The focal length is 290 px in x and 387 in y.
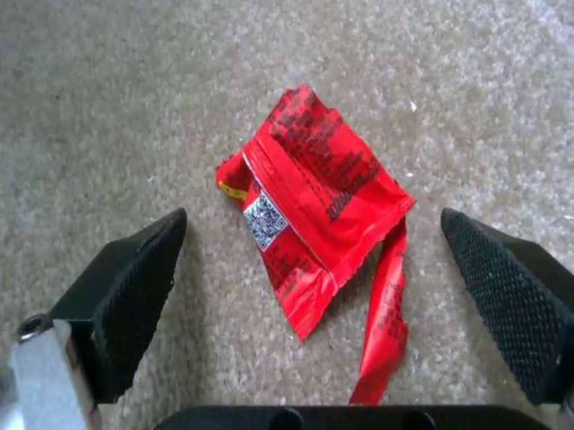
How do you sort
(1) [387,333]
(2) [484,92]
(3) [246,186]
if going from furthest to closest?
(2) [484,92], (3) [246,186], (1) [387,333]

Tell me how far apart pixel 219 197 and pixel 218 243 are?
0.016 m

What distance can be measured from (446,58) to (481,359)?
4.46 inches

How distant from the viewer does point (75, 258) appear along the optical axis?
11.8 cm

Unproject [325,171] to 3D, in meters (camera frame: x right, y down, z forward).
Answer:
(0.013, -0.011, 0.098)

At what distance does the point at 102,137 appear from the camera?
5.40 inches

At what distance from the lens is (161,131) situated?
139 millimetres

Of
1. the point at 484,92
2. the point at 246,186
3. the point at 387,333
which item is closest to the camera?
the point at 387,333

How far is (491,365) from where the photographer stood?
10.6 cm

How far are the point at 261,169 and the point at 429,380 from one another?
0.271 feet

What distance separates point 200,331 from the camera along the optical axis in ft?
0.363

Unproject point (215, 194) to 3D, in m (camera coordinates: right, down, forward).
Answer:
(-0.032, -0.006, 0.129)

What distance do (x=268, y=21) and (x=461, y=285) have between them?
13.8cm

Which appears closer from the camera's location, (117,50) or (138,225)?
(138,225)

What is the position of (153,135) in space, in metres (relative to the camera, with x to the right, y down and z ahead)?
(-0.064, -0.028, 0.138)

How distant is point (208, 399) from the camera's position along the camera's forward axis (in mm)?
104

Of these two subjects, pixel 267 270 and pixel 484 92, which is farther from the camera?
pixel 484 92

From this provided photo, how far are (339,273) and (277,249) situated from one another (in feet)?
0.073

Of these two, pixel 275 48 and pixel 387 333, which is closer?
pixel 387 333

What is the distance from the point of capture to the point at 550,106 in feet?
0.468

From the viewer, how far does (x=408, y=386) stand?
0.341ft

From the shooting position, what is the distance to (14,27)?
0.519 ft

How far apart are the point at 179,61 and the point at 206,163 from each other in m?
0.051
